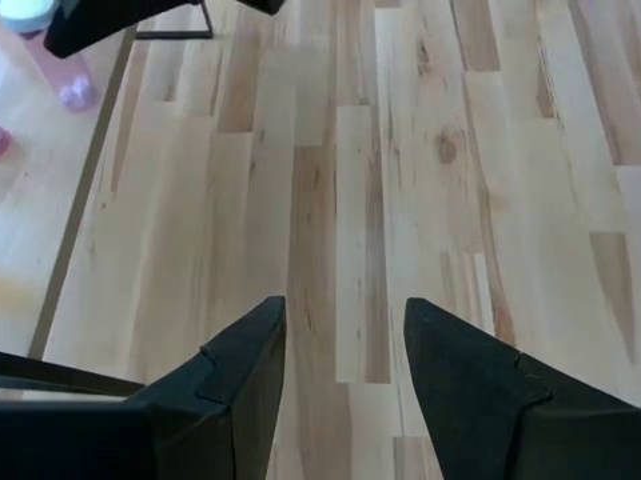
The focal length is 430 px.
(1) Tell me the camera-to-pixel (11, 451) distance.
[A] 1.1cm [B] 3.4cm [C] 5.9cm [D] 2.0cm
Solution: B
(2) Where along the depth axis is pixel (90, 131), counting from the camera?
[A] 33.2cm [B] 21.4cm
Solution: A
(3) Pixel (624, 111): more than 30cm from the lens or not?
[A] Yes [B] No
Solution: A
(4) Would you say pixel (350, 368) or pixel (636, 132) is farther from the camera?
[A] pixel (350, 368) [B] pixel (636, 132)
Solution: B
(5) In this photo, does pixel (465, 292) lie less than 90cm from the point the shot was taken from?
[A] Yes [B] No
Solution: A
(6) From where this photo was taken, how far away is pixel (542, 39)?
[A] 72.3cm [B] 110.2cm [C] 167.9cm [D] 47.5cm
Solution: D
